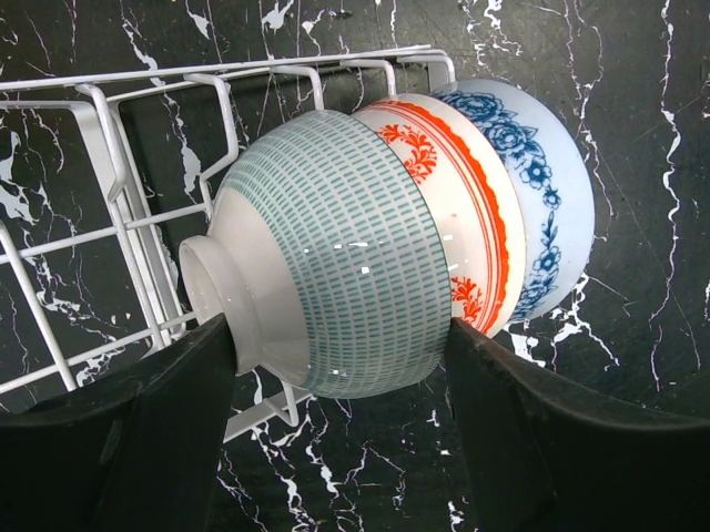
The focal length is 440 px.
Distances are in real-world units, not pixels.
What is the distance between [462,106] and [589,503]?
0.140 metres

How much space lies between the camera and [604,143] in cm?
24.9

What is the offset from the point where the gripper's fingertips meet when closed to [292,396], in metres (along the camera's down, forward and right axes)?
(0.034, 0.033, -0.021)

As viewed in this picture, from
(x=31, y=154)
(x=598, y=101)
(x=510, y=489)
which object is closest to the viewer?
(x=510, y=489)

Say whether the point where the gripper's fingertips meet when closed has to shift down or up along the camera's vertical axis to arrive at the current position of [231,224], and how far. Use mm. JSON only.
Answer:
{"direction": "up", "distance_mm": 33}

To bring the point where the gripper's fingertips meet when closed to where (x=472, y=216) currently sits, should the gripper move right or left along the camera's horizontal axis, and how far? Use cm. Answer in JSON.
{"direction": "right", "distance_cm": 4.2}

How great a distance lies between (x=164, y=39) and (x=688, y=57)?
0.939 feet

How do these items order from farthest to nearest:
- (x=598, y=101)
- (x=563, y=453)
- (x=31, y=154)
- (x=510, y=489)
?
(x=31, y=154), (x=598, y=101), (x=510, y=489), (x=563, y=453)

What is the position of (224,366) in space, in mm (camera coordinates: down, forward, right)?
(29, 129, -36)

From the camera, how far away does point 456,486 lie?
34.8cm

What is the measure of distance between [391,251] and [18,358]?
0.339 meters

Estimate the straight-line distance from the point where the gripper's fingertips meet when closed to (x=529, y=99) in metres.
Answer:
0.112

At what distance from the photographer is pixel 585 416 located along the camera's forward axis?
66 millimetres

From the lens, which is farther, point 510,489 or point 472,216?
point 472,216

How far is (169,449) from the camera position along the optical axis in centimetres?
9.0

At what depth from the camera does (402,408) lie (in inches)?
12.73

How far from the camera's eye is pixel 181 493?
9.7 cm

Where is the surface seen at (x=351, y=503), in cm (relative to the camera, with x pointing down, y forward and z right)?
(19.7, 36.1, 0.3)

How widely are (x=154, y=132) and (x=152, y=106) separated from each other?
15mm

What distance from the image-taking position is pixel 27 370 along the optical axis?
329mm

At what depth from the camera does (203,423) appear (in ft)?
0.365

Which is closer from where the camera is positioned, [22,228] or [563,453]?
[563,453]

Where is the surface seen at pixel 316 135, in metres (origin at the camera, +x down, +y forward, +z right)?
(-0.041, 0.134, -0.009)

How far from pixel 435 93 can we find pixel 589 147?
125mm

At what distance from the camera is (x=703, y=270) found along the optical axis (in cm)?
27.3

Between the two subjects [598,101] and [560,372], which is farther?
[560,372]

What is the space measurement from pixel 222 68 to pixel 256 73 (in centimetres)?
7.8
